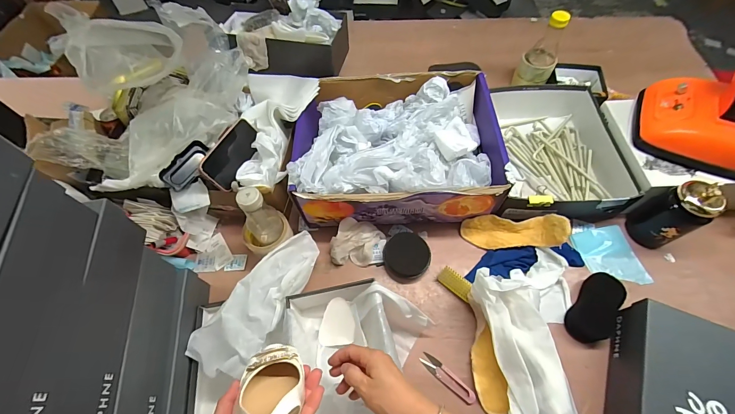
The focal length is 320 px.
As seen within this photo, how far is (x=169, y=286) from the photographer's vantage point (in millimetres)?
553

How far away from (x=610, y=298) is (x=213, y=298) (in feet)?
2.473

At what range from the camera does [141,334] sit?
46.1 centimetres

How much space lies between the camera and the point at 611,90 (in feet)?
2.767

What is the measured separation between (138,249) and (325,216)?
313mm

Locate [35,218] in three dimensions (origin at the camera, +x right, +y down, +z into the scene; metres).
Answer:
(-0.339, 0.012, 0.328)

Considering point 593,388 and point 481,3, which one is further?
point 481,3

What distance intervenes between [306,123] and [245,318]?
0.398 meters

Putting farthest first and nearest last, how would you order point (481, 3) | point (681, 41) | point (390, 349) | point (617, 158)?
1. point (481, 3)
2. point (681, 41)
3. point (617, 158)
4. point (390, 349)

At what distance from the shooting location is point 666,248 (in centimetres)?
63.0

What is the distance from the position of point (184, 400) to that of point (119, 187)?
41.1 cm

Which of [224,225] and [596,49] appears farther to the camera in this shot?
[596,49]

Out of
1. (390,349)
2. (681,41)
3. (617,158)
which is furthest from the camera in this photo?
(681,41)

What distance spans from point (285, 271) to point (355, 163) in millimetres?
241

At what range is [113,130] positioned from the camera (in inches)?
28.71

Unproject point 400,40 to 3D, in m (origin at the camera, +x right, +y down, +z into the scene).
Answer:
(0.103, -0.526, 1.015)

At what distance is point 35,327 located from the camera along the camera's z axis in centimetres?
30.4

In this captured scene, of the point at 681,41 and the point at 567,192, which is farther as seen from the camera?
the point at 681,41

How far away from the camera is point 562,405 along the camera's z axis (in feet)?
1.490

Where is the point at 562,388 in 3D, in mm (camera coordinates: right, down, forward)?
(283, 263, 466)

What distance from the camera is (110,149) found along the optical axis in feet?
2.224

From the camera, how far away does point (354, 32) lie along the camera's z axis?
104.3cm

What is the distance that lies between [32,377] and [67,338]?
0.154 feet
